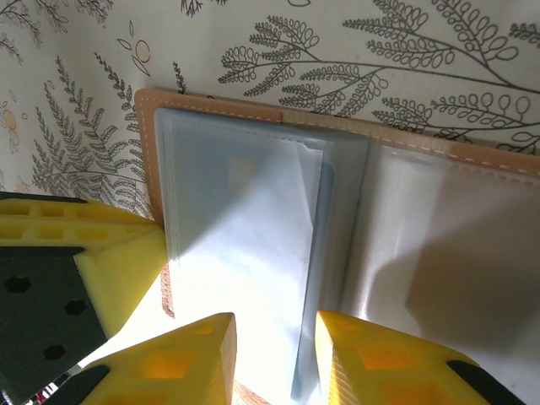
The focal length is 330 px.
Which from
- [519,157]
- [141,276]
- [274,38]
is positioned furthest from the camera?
[141,276]

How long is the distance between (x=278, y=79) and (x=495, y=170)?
0.058 metres

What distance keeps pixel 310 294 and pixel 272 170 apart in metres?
0.036

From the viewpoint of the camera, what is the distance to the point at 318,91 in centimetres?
8.7

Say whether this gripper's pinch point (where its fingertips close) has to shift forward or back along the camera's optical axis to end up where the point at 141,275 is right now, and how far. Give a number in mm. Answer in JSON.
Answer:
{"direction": "forward", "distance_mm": 28}

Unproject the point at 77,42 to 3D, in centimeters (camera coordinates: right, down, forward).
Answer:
(-7.9, -6.5, 13.2)

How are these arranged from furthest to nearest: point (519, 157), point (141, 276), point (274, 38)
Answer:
point (141, 276)
point (274, 38)
point (519, 157)

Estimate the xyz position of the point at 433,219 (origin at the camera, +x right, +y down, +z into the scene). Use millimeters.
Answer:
(39, 4, 80)

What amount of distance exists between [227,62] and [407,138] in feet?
0.187

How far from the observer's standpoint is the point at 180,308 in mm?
134

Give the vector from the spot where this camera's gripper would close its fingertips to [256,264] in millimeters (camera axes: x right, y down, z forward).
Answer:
(-6, -17, 6)

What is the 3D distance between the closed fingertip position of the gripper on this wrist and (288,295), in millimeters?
9

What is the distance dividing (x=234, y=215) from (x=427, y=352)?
5.9 centimetres

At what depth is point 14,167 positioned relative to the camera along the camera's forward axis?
204 mm

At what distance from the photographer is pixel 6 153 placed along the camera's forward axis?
0.668 ft

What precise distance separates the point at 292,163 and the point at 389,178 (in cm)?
2.4

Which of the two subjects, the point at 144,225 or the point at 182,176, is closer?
the point at 182,176

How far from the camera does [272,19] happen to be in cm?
8.7

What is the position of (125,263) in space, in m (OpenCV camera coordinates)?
(-0.051, 0.021, 0.113)

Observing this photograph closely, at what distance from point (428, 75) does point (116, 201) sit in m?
0.138

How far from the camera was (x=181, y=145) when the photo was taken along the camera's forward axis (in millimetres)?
101

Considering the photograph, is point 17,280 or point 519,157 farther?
point 17,280

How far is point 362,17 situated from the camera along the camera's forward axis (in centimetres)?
7.5

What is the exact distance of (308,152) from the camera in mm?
78

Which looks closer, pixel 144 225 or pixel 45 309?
pixel 45 309

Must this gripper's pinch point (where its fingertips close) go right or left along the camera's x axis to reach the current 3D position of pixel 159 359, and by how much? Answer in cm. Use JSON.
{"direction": "left", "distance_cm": 2.6}

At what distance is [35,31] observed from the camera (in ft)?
0.474
